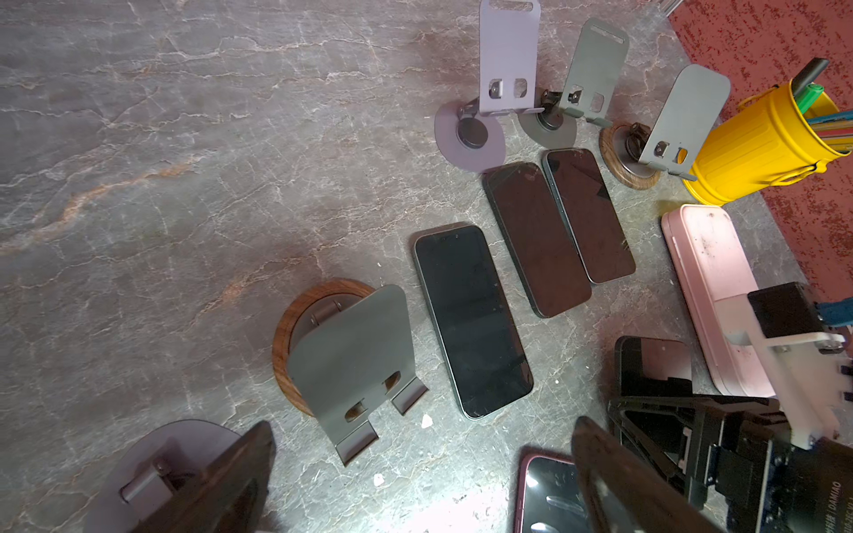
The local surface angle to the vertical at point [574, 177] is 88 deg.
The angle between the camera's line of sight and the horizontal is 66 deg.
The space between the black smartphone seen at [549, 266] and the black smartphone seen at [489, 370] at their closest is 0.027 m.
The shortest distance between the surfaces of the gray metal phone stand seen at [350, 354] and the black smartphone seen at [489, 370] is 0.029 m.
